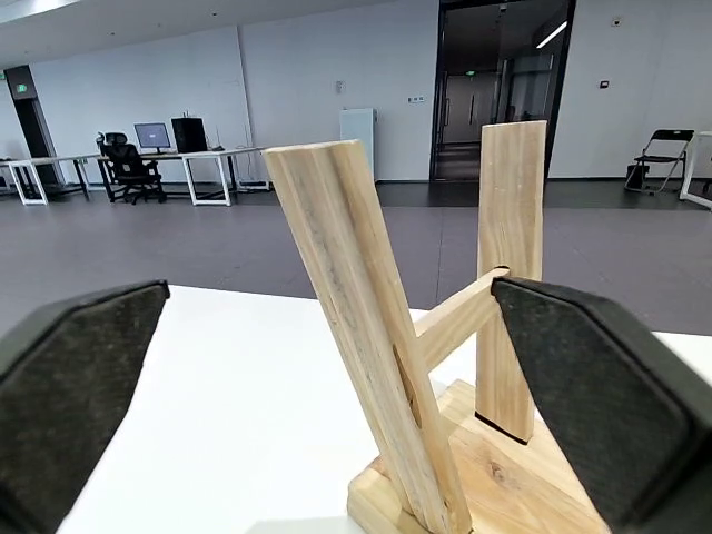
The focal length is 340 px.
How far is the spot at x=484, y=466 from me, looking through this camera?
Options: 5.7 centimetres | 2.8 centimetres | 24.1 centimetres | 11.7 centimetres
24.1 centimetres

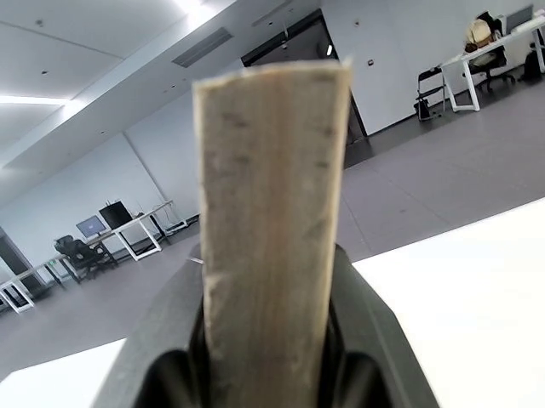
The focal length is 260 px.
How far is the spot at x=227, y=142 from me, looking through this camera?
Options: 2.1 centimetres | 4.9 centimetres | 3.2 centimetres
4.9 centimetres

